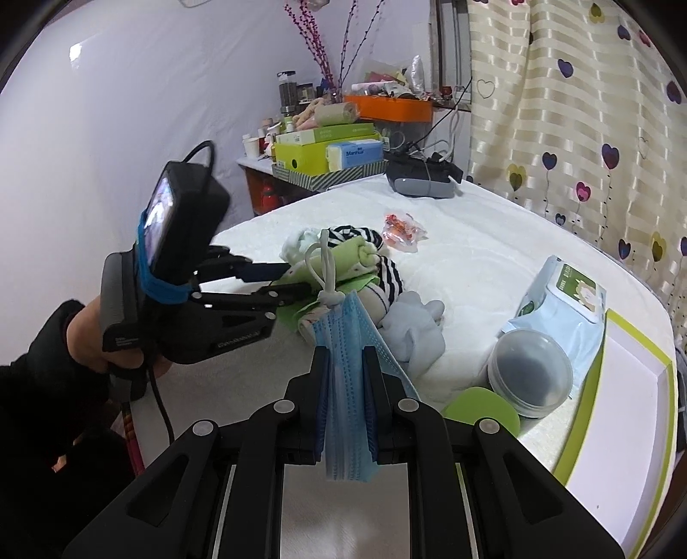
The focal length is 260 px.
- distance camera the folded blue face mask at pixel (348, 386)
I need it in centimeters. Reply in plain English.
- From the lens, the folded blue face mask at pixel (348, 386) is about 10.8 cm away.
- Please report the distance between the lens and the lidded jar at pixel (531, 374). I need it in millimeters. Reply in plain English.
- The distance from the camera to the lidded jar at pixel (531, 374) is 136 mm.
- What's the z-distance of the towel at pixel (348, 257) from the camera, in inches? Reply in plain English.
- In camera coordinates, the towel at pixel (348, 257) has a depth of 8.8 in.
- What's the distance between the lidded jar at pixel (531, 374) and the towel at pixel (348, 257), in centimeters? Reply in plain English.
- A straight line from the lidded jar at pixel (531, 374) to the towel at pixel (348, 257) would be 17.1 cm long.
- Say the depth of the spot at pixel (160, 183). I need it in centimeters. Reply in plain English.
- The estimated depth of the spot at pixel (160, 183) from the camera is 12.4 cm.
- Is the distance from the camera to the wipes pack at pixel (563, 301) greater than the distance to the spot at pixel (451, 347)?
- No
